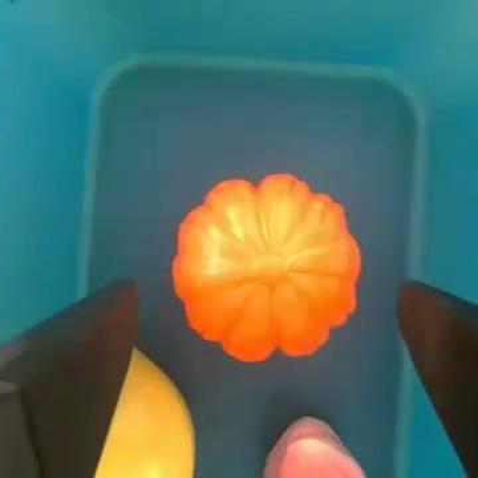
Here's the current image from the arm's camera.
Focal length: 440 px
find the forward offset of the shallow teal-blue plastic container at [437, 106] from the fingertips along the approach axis Roughly 4 centimeters.
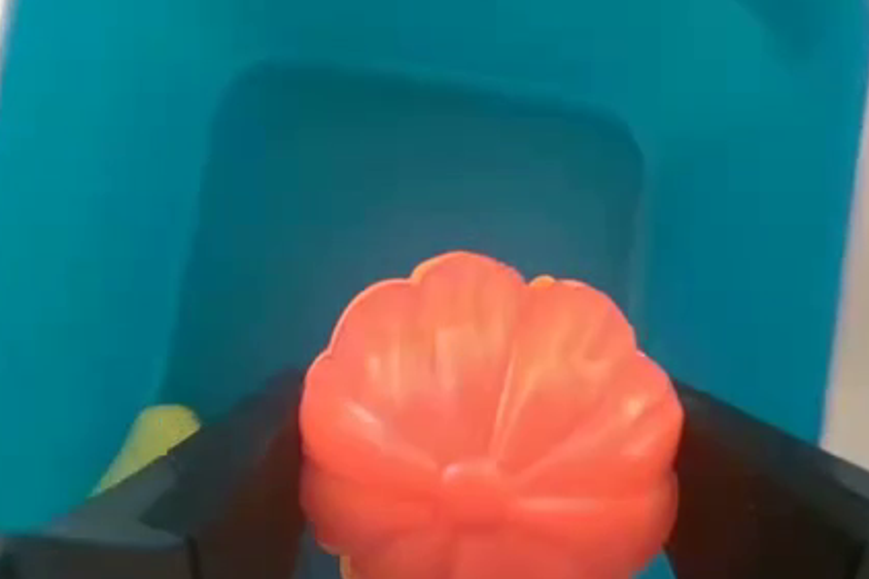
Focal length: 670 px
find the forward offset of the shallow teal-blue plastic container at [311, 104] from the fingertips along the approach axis Roughly 8 centimeters.
